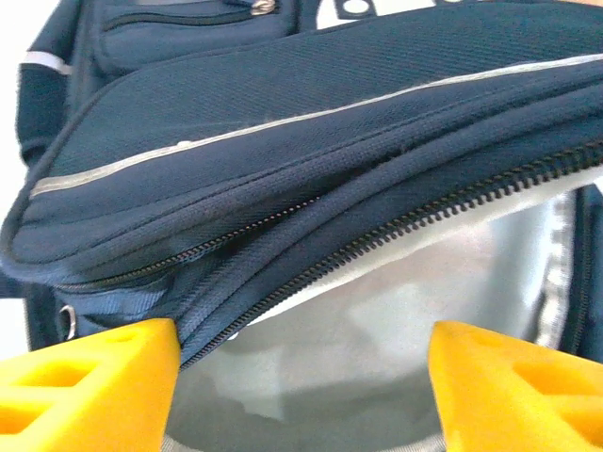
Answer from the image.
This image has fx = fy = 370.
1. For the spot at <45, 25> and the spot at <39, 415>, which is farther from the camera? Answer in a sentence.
The spot at <45, 25> is deeper.
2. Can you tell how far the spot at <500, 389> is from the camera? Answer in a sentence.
It's about 6 centimetres away.
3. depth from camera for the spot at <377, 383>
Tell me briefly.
19 centimetres.
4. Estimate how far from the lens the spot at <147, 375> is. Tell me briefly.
Roughly 8 centimetres from the viewpoint.
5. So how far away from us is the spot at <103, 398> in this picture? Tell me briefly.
Around 6 centimetres.
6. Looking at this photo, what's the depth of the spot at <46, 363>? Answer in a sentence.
I'd estimate 7 centimetres.
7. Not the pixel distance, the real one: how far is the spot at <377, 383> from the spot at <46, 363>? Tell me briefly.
Roughly 16 centimetres.
